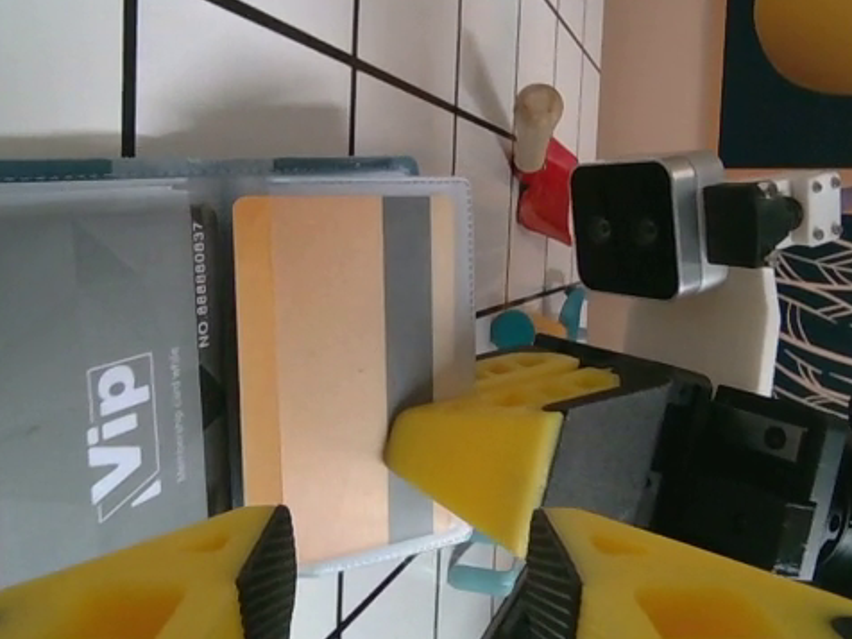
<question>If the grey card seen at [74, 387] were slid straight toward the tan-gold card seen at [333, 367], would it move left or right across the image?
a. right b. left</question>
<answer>a</answer>
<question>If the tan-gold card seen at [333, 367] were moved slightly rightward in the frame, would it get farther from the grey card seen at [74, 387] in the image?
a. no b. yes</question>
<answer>b</answer>
